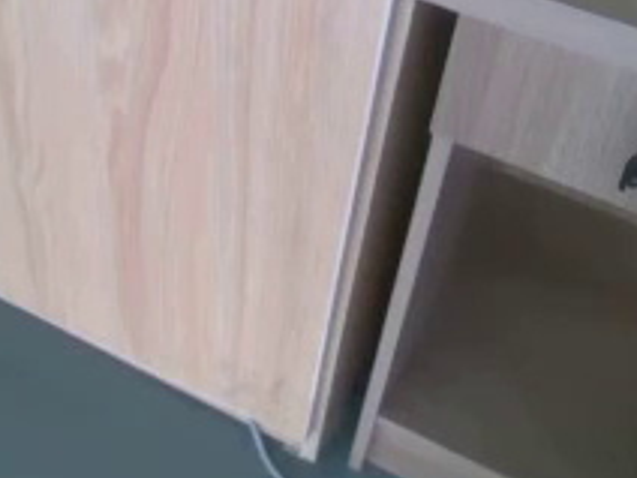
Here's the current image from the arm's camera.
The distance from the camera to point column 316, row 79 is 66.0 centimeters.
Ranking point column 52, row 166 and point column 521, row 184 by depth, the farther comes out as point column 521, row 184.
The 3D distance between point column 316, row 79 and point column 61, row 1 comes to 20.2 centimeters.
The estimated depth of point column 61, row 1 from the camera is 70.2 centimeters.
